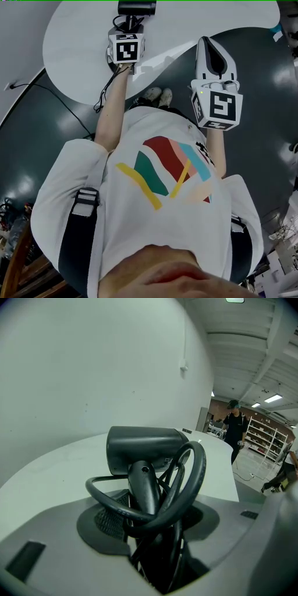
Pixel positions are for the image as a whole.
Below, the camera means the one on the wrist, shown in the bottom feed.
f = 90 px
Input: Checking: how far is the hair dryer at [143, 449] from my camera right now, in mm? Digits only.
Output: 115
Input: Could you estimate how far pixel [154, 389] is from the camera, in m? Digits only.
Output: 0.544
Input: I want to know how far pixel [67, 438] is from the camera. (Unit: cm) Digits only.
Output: 29.8
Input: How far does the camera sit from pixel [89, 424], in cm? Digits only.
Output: 35.2
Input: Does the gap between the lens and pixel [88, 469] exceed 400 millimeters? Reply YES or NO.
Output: NO
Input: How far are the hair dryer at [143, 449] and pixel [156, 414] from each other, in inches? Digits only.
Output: 23.6
